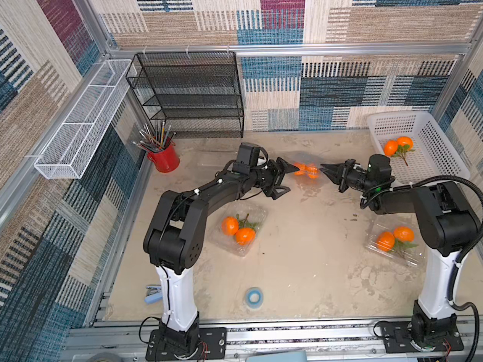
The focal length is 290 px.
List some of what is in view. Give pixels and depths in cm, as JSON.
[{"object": "orange right container", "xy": [385, 241], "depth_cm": 86.2}, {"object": "orange left container", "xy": [244, 236], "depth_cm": 88.0}, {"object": "orange left container", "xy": [230, 223], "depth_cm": 89.9}]
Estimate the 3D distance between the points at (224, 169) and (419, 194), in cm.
48.7
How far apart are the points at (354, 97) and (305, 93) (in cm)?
20.1
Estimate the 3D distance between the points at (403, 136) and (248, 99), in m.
0.637
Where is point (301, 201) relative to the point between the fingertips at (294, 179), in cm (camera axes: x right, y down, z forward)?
3.1, 8.3, 8.0
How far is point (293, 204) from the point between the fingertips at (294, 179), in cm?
12.1
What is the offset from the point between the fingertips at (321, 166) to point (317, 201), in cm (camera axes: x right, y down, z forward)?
-0.3, 12.4, 6.3
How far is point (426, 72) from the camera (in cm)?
106.4
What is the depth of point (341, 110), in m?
1.198
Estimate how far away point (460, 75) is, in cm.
103.7
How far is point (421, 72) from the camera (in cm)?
106.4
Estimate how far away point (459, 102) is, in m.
1.065
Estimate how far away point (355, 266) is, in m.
0.875
